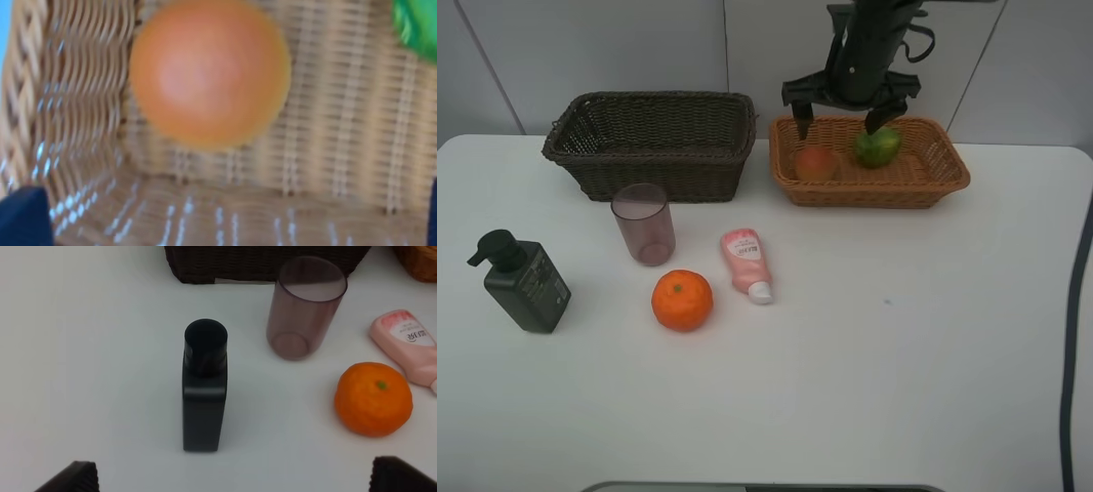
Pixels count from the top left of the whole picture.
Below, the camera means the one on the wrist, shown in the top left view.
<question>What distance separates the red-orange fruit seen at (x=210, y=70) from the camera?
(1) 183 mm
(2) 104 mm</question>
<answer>(1) 183 mm</answer>
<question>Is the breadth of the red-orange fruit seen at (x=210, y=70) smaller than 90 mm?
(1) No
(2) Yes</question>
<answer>(2) Yes</answer>
